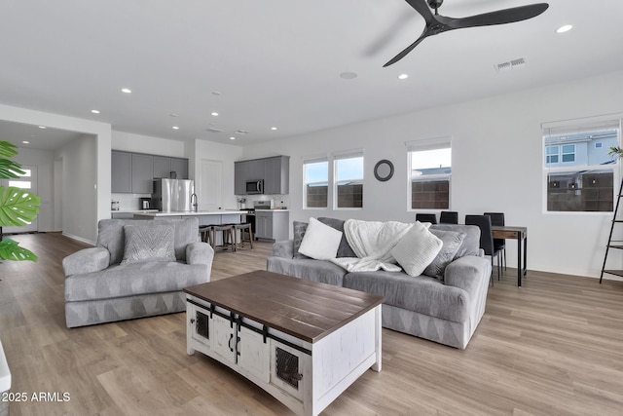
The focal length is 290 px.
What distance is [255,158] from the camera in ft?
27.5

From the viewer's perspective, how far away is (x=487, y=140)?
186 inches

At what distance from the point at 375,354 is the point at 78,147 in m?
8.75

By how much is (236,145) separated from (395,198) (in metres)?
5.16

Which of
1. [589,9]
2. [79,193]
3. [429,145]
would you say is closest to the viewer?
[589,9]

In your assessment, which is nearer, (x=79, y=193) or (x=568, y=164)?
(x=568, y=164)

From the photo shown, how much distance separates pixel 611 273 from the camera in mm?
3691

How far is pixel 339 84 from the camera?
416 cm

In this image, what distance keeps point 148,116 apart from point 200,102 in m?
1.53

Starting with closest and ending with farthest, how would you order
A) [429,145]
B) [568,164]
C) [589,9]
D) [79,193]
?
[589,9] < [568,164] < [429,145] < [79,193]

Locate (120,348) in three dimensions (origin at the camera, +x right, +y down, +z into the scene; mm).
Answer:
(-1374, 1007, 2092)

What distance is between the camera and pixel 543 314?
2738 mm

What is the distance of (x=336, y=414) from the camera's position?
57.5 inches

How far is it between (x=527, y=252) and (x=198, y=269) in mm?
4694

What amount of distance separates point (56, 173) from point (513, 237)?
12201 mm

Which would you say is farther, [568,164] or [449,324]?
[568,164]

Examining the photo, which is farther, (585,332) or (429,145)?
(429,145)

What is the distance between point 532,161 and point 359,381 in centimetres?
437

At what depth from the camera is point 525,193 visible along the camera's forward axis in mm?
4434

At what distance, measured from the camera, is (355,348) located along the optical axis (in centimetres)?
165

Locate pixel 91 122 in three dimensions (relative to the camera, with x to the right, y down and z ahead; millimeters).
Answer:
(-4570, -1784, 6062)

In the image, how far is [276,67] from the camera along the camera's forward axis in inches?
144

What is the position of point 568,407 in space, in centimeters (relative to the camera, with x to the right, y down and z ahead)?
(133, 103, 150)
